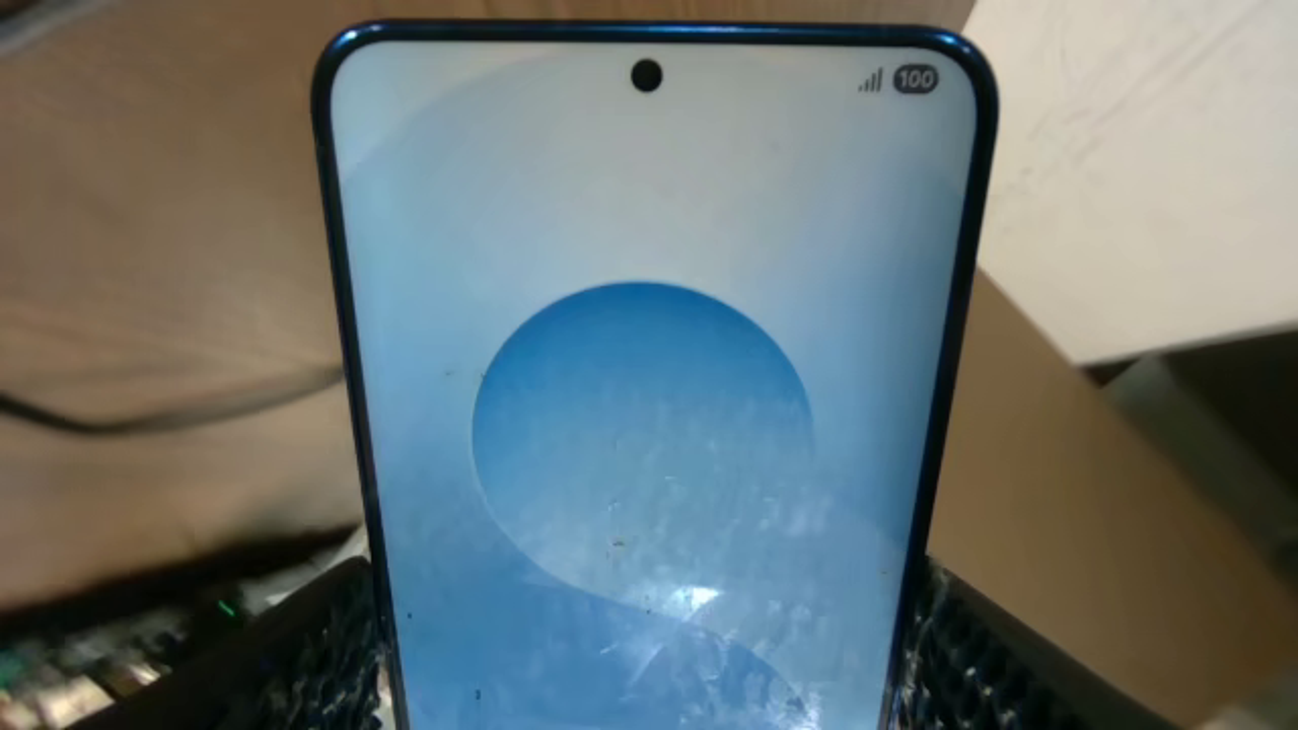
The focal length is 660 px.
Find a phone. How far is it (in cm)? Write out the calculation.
Location: (656, 209)
Endpoints: (347, 376), (954, 376)
Size in the image = 954 - 347 = 607 px
Real size ≈ 7.1 cm
Distance = focal length × real size / size in the image = 660 × 7.1 / 607 = 7.7 cm
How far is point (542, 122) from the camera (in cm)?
6.9
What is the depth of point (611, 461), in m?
0.080
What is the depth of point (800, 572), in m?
0.084
